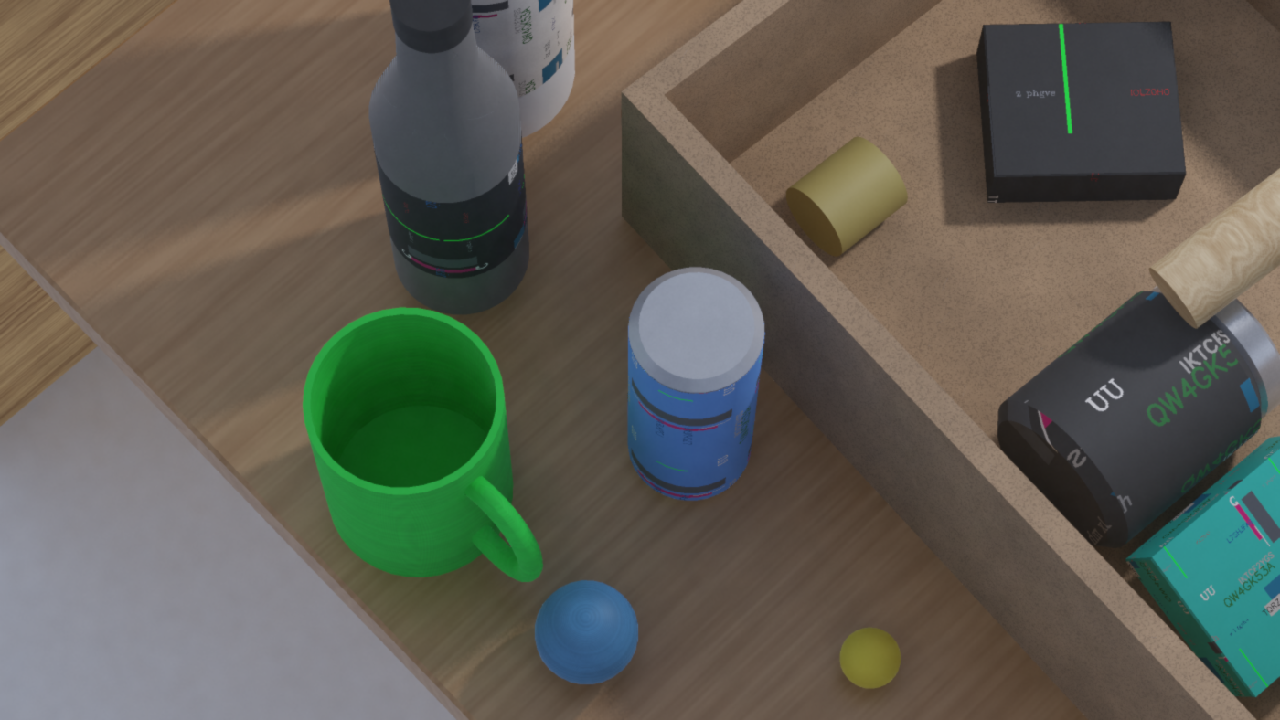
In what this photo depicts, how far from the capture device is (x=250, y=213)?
129.9cm

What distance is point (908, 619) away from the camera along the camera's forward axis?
48.44 inches

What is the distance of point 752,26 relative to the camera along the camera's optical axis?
1200mm

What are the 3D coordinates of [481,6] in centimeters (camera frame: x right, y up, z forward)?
(-6.5, 14.4, 119.6)

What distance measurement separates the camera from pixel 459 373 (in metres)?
1.212

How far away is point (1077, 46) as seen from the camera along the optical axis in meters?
1.298

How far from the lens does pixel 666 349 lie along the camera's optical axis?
1131 millimetres

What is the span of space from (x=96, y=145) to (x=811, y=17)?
0.328m

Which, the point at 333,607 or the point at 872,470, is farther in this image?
the point at 333,607

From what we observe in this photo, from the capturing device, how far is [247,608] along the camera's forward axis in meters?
2.067

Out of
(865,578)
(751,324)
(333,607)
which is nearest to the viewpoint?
(751,324)

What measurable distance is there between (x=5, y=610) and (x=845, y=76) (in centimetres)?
96.8

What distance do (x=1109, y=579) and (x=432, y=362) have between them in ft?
0.966

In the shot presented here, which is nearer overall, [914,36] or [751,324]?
[751,324]

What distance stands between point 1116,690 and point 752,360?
19.8 centimetres

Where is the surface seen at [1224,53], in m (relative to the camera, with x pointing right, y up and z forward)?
(0.265, 0.139, 1.329)

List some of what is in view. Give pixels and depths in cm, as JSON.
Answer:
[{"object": "box", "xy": [1080, 112], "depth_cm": 128.6}, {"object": "jar", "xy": [1140, 413], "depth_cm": 118.1}]

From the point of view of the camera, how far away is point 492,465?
116.7cm
